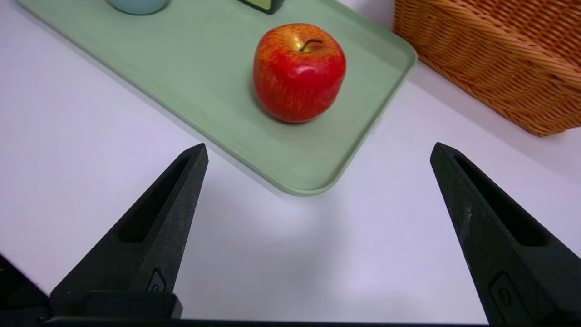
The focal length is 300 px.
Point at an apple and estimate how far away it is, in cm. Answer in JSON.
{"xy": [299, 56], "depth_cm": 21.9}
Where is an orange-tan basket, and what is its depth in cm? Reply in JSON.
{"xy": [501, 44], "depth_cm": 28.2}
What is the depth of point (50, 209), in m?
0.198
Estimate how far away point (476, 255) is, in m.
0.086
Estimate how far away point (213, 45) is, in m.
0.307
